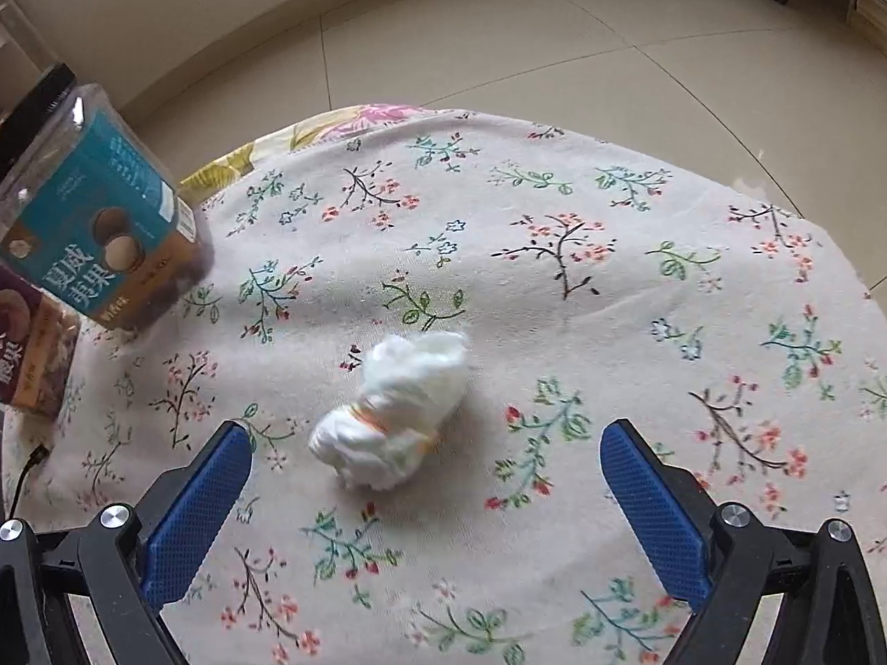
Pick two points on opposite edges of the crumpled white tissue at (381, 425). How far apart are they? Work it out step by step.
Actual span ~ 6.7 cm
Opposite edges: (343, 481), (448, 331)
Span in the image = sqrt((448 - 343)**2 + (481 - 331)**2) = 183 px
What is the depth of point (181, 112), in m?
1.071
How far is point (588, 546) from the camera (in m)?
0.124
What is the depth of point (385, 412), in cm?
14.1
